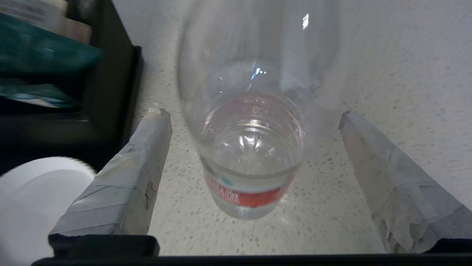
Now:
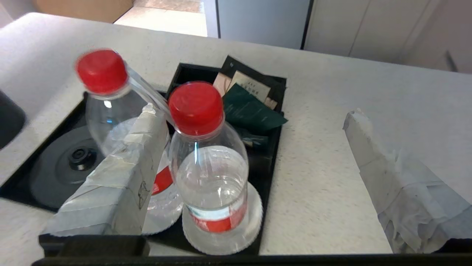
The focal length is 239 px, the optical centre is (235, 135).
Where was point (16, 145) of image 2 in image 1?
out of view
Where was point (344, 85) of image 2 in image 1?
out of view
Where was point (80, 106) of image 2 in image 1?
out of view
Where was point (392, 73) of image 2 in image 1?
out of view
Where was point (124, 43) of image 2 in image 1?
out of view
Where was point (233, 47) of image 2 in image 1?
out of view
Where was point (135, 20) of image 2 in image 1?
out of view
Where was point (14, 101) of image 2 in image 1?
out of view
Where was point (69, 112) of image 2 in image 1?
out of view
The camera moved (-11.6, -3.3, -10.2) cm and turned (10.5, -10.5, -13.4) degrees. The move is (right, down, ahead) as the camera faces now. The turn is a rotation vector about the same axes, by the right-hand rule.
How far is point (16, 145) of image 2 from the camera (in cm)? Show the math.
Same point in image 1: out of view, so can't triangulate
Depth by eye ~ 34.1 cm
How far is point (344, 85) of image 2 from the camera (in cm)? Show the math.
Same point in image 1: out of view, so can't triangulate
Depth by eye ~ 42.6 cm
